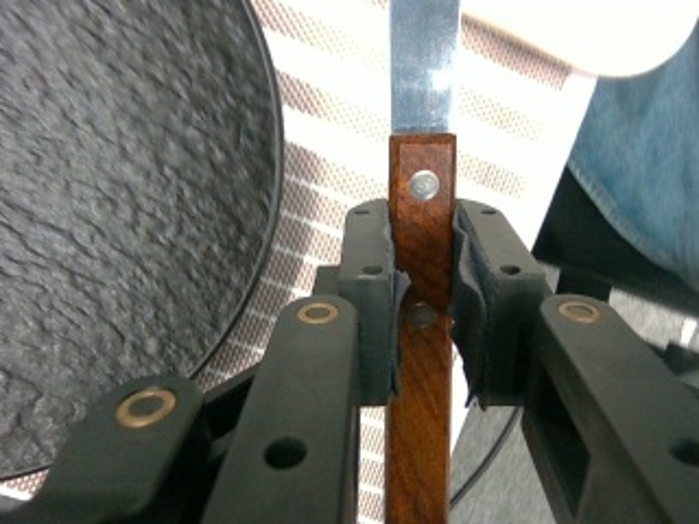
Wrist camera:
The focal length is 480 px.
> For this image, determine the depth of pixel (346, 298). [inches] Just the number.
3.2
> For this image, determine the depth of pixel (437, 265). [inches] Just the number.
4.1
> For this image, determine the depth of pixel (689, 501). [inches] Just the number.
1.6
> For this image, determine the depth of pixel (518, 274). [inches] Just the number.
3.3
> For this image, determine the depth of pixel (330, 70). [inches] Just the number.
6.8
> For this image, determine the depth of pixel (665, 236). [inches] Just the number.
12.0
